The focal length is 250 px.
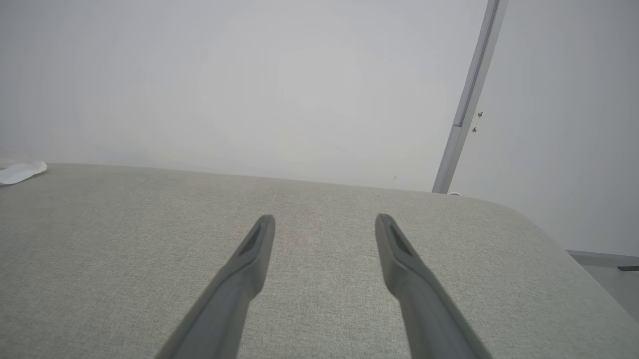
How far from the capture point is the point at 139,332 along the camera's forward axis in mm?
196

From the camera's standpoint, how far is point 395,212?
0.375 meters

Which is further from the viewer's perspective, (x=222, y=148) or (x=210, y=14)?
(x=222, y=148)

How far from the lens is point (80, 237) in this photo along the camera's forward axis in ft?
0.937

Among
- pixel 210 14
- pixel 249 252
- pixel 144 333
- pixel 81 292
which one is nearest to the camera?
pixel 249 252

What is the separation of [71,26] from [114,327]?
2.238 feet

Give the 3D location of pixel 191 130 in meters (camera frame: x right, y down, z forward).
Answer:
(-0.328, -0.124, 0.632)

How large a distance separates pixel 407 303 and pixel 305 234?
0.803 feet

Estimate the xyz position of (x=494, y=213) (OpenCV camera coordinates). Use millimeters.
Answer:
(290, 57, 406)

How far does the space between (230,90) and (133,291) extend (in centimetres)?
47.3

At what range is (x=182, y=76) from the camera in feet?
1.863

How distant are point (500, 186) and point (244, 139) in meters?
0.727

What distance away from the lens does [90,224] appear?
1.004 feet

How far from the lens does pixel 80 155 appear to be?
2.246 feet

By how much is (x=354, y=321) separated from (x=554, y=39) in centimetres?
73.4

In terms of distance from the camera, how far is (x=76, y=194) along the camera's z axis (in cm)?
37.3

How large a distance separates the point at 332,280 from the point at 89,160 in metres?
0.818

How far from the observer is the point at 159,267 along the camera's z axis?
0.830 feet

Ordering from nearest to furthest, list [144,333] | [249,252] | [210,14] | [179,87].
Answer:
[249,252], [144,333], [210,14], [179,87]

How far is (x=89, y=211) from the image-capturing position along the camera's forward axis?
332mm

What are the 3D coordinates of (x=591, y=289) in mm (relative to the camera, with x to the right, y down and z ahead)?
(298, 122, 256)

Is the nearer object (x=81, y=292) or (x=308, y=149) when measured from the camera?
(x=81, y=292)
